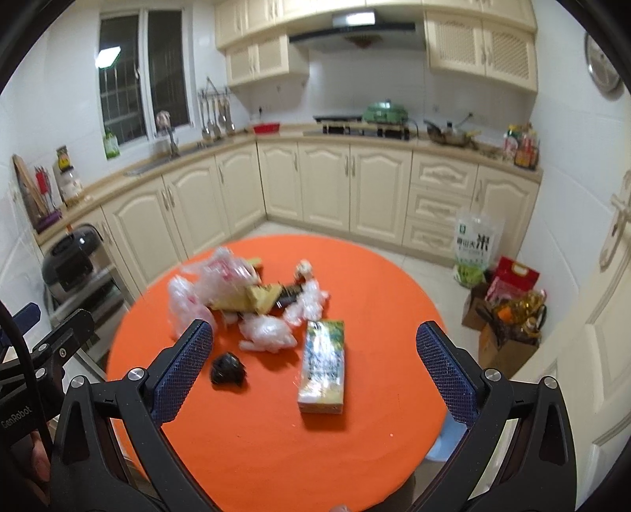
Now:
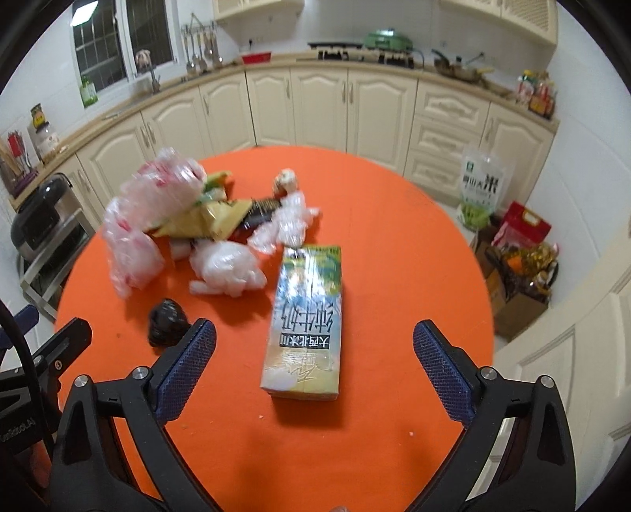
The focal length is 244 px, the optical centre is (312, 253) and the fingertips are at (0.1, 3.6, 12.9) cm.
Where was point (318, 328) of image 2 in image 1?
[331, 369]
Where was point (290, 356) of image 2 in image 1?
[314, 385]
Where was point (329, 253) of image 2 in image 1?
[336, 325]
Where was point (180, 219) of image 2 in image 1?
[232, 297]
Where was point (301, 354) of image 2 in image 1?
[321, 383]
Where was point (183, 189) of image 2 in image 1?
[240, 280]
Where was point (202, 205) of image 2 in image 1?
[247, 289]
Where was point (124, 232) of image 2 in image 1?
[192, 305]
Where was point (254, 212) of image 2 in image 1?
[283, 295]
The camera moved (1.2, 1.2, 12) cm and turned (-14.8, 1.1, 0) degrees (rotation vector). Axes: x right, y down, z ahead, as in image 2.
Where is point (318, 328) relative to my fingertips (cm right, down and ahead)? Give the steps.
Match in image 1: (331, 369)
Lens distortion: too large to triangulate
Estimated depth ≈ 15.3 cm
Right of the camera = (x - centre x) × depth / focal length = (318 - 312) × 15.3 / 244 = 0.4 cm
Down from the camera = (y - centre y) × depth / focal length = (328 - 253) × 15.3 / 244 = 4.7 cm
From the fingertips = (right, down, depth) - fingertips = (0.4, 4.7, 15.3) - (0.1, 3.6, 12.9) = (0.3, 1.1, 2.4) cm
Between the fingers? no
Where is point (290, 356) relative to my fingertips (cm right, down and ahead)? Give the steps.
Match in image 1: (314, 385)
Lens distortion: too large to triangulate
Estimated depth ≈ 14.1 cm
Right of the camera ≈ -1.4 cm
Down from the camera ≈ 6.3 cm
From the fingertips = (right, down, depth) - fingertips = (-1.4, 6.3, 14.1) - (0.1, 3.6, 12.9) = (-1.5, 2.7, 1.2) cm
Between the fingers? no
